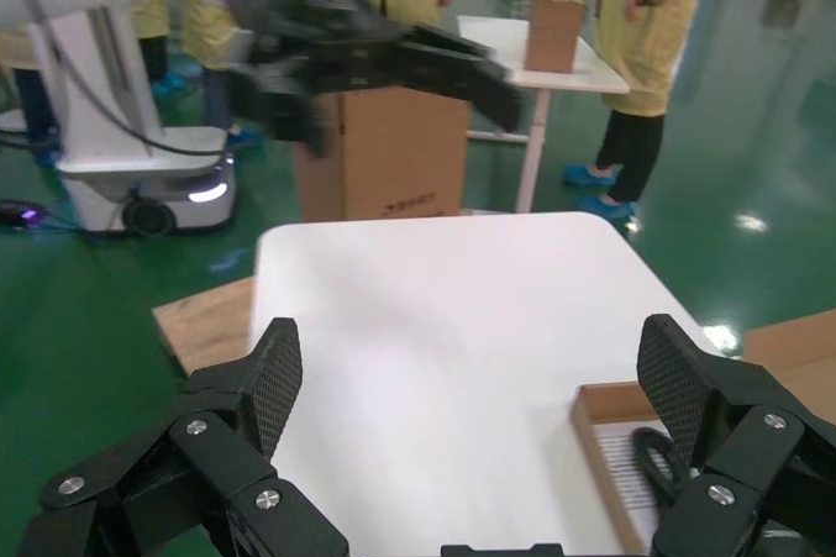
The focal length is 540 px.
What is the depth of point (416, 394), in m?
0.609
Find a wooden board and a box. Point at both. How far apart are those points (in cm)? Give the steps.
Wooden board: at (203, 321), depth ≈ 160.9 cm
Box: at (558, 48), depth ≈ 198.9 cm
Gap in the image plane ≈ 152.3 cm
Depth gap = 198.9 - 160.9 = 38.0 cm
Straight-line distance = √(gap in the image plane² + depth gap²) = √(152.3² + 38.0²) = 157.0 cm
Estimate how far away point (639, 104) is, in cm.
211.6
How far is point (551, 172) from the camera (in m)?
2.771
